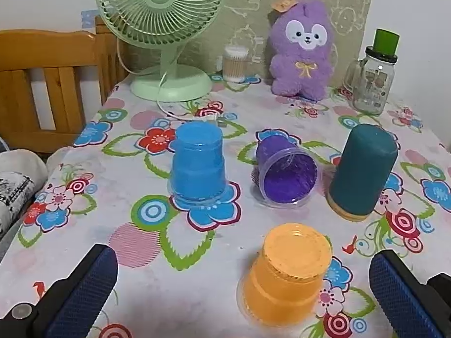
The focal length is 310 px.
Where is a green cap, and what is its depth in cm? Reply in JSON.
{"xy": [385, 43], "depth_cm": 54.4}
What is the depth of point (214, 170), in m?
0.343
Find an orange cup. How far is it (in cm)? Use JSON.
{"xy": [283, 282], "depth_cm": 20.5}
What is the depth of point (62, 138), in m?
0.758
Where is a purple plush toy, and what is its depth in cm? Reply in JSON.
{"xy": [300, 34], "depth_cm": 59.1}
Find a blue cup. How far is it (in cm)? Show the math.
Position in the image: (198, 180)
Opposite edges: (198, 121), (198, 202)
Span in pixels = 202 - 121 = 81 px
Physical span: about 9.5 cm
Distance from the camera = focal length * physical span / span in pixels = 310 * 9.5 / 81 = 36.4 cm
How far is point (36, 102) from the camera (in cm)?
71.0
